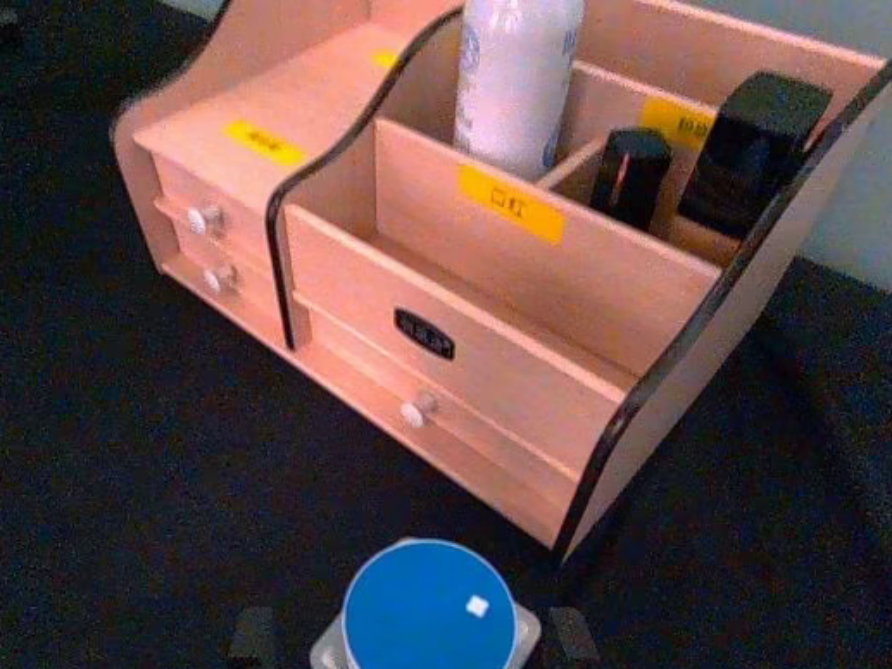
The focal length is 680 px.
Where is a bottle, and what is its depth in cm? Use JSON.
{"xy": [518, 43], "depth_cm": 24.4}
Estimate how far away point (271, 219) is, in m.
0.284
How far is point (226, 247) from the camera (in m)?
0.342
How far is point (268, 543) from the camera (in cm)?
28.6
